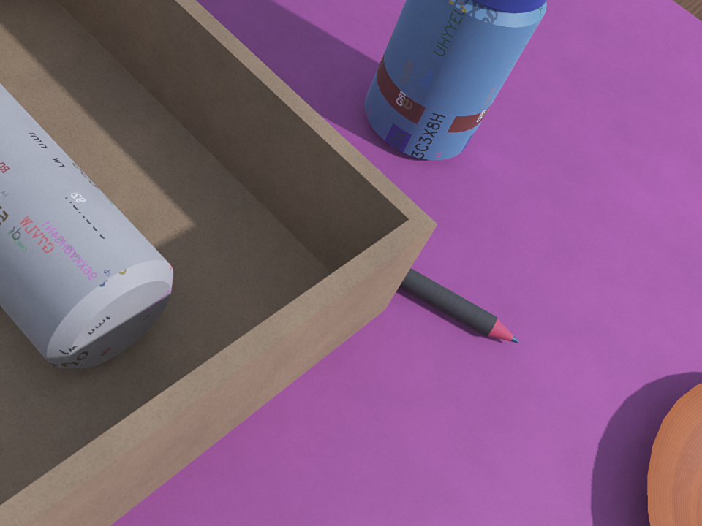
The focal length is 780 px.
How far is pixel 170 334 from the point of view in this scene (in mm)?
368

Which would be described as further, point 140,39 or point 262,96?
point 140,39

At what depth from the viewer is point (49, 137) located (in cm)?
34.8

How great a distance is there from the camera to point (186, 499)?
0.329 metres

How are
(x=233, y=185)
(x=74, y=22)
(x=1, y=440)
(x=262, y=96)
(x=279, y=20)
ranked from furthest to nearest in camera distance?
1. (x=279, y=20)
2. (x=74, y=22)
3. (x=233, y=185)
4. (x=262, y=96)
5. (x=1, y=440)

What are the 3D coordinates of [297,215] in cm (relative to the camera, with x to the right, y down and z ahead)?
(-2.8, -2.5, 41.2)

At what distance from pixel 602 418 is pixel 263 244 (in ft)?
0.665

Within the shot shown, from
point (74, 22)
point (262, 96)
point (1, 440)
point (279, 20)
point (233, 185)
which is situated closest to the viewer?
point (1, 440)

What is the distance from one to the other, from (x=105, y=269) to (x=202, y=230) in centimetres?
10.6

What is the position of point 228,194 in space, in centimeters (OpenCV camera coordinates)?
(-6.7, -3.7, 42.6)

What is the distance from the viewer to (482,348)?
420 millimetres

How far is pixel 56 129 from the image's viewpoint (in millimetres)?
418

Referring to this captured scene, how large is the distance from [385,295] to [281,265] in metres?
0.059

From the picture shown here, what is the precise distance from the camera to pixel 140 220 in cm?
40.0

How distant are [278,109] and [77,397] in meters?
0.162

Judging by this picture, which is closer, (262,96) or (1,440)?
(1,440)

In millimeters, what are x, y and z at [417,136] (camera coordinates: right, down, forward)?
(40, -76, 470)

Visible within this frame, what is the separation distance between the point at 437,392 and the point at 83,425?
17.0cm

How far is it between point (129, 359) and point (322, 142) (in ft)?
0.439

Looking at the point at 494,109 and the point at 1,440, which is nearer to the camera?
the point at 1,440

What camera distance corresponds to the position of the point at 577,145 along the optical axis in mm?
548

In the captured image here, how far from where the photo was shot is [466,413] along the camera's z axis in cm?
39.4

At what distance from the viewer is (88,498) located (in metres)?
0.264
